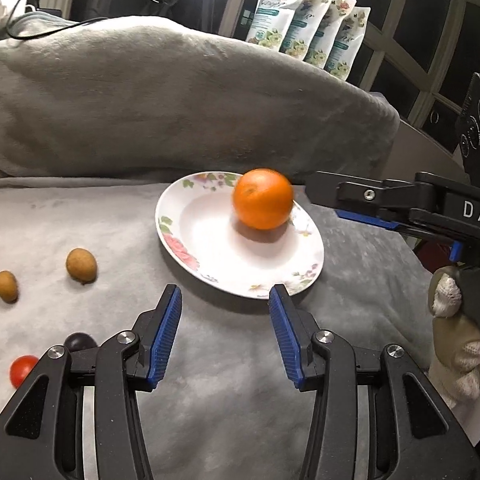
depth at the plate: 24.2 cm
the orange at (262, 195) grip opening: 6.1 cm
